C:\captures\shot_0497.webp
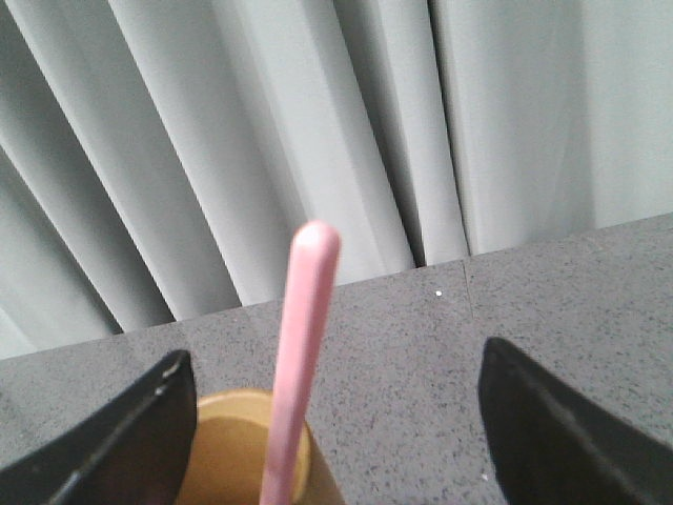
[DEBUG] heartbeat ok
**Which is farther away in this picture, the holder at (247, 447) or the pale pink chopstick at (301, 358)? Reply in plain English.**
It's the holder.

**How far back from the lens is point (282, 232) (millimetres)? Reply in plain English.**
Close to 535 mm.

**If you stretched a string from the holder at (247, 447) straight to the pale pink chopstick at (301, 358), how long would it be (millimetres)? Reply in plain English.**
I'd say 117 mm.

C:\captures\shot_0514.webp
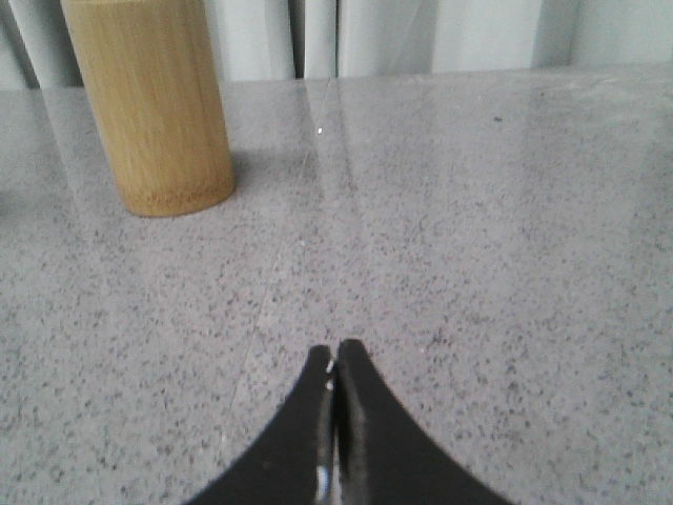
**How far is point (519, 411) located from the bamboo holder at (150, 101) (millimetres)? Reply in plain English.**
Best guess: 245 mm.

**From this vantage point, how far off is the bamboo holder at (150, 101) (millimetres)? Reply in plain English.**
Looks like 295 mm.

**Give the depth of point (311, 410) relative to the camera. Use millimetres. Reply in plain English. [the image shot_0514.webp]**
It's 84 mm away.

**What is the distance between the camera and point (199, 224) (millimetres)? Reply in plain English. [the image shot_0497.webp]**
552 mm from the camera.

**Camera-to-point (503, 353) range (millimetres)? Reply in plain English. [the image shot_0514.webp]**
That's 213 mm.

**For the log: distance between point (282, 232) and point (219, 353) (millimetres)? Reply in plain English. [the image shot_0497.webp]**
Just about 138 mm.

